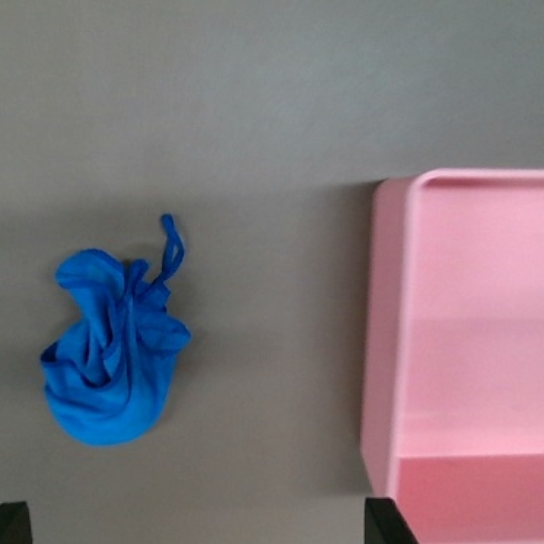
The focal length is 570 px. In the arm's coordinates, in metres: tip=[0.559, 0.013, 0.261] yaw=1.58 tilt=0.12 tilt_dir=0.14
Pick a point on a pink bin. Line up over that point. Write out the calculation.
Pink bin: at (531, 419)
Going straight down, the gripper lands at: (210, 301)
Gap right in the image: about 0.255 m
Gap up in the image: about -0.101 m
Image right, in the arm's axes = (cos(yaw), sin(yaw)) = (cos(1.58), sin(1.58)) = (-0.009, 1.000)
Image up, in the arm's axes = (-sin(yaw), cos(yaw)) = (-1.000, -0.009)
Move = gap right * image right + gap up * image up = 0.255 * (-0.009, 1.000) + (-0.101) * (-1.000, -0.009) = (0.099, 0.256) m
Target = tip + move = (0.559, 0.013) + (0.099, 0.256) = (0.658, 0.269) m
Length of the move = sqrt(0.099^2 + 0.256^2) = 0.274 m
Lined up to begin with (within 0.02 m)? 0.274 >= 0.02, so no
